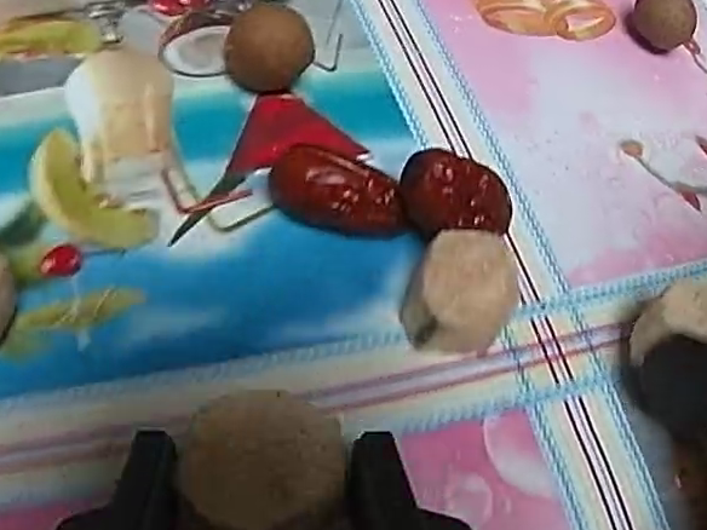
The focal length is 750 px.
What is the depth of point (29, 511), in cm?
12.2
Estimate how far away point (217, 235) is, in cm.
15.6
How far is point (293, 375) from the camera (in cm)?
14.0
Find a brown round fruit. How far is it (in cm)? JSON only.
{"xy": [269, 42], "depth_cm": 16.5}
